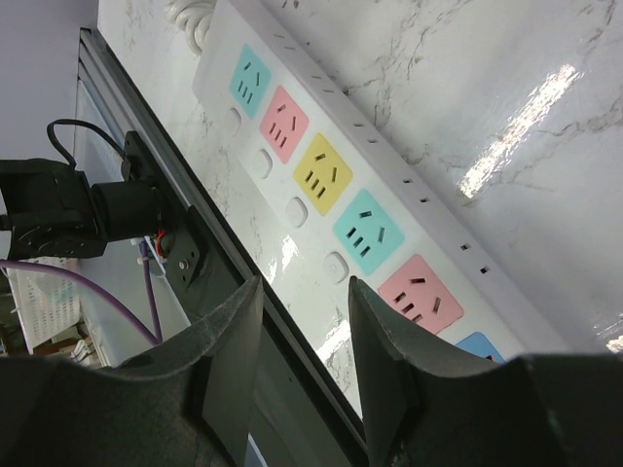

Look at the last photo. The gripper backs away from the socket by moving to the left.
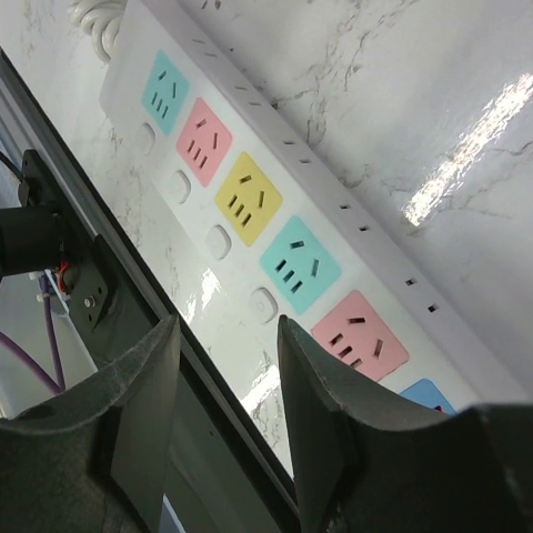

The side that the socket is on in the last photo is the right.
